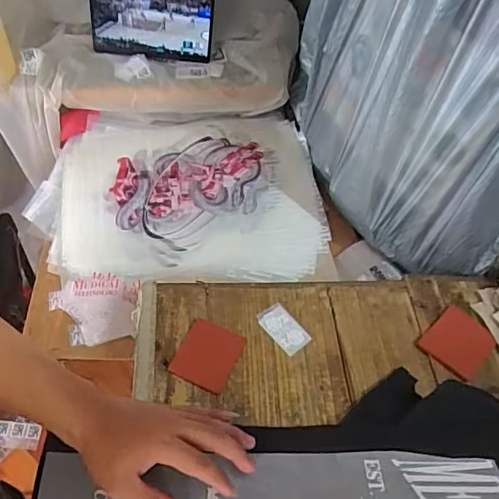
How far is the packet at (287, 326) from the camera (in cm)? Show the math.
Endpoints: (264, 309), (302, 349)
True size ~ 8.0 cm
Size in pixels = sqrt((302 - 264)**2 + (349 - 309)**2) = 55 px
Focal length ~ 480 px
Depth = focal length * true size / size in pixels = 480 * 8.0 / 55 = 69.8 cm
